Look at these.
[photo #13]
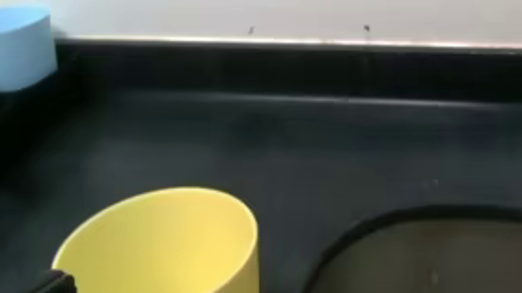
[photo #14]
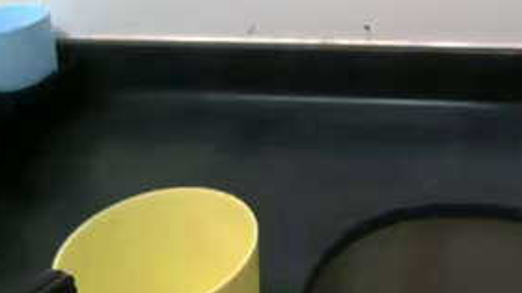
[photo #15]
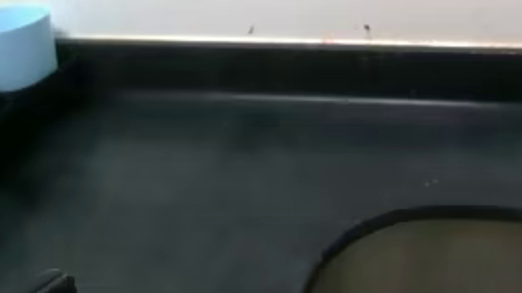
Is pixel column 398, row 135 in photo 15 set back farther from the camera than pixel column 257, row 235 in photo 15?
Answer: yes
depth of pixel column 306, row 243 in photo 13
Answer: Roughly 14.0 inches.
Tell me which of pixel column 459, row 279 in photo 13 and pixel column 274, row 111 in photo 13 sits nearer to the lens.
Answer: pixel column 459, row 279 in photo 13
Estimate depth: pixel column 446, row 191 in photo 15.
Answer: It's roughly 14.8 inches from the lens.
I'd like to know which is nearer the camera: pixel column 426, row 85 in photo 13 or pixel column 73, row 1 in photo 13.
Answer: Should be pixel column 426, row 85 in photo 13.
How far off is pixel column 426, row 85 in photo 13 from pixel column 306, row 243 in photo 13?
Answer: 7.5 inches or so.
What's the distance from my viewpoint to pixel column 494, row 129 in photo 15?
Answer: Roughly 16.8 inches.
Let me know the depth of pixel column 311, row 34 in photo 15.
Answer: The camera is 20.0 inches from pixel column 311, row 34 in photo 15.
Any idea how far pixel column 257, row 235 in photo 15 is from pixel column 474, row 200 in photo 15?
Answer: Somewhere around 5.2 inches.
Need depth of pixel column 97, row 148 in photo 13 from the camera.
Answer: Depth: 19.1 inches.
